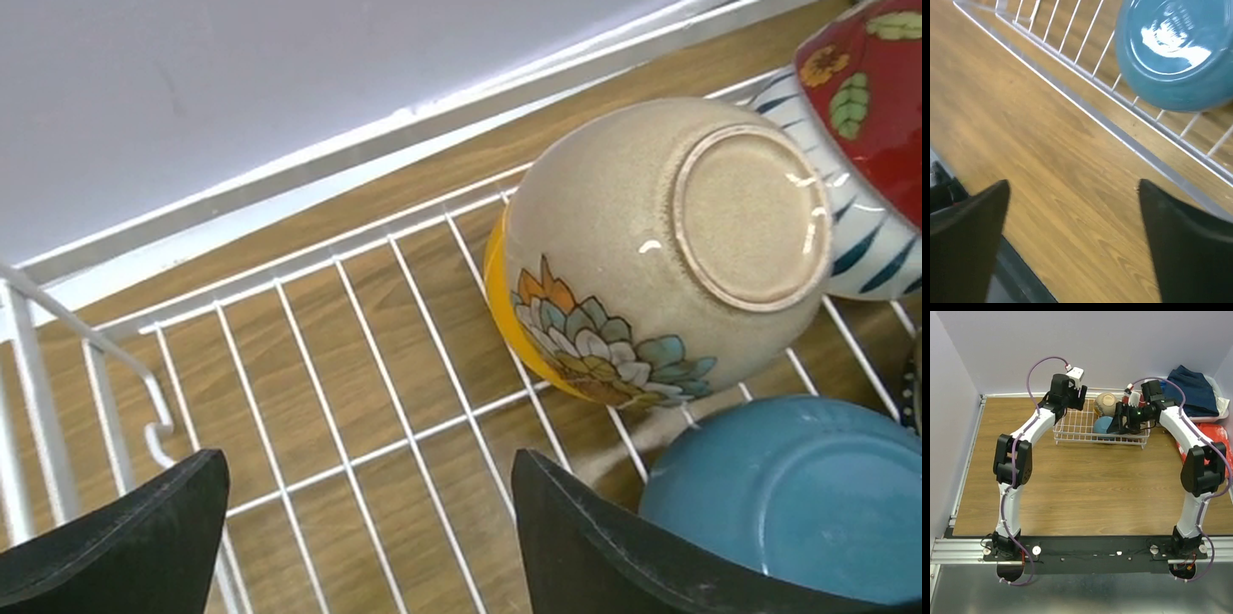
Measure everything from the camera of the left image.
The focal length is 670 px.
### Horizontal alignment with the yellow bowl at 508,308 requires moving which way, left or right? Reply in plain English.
For the yellow bowl at 508,308, it's right.

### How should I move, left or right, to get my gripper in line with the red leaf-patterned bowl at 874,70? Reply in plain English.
From what I can see, right.

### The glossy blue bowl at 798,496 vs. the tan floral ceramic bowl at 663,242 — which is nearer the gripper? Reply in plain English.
The tan floral ceramic bowl — that one's closer.

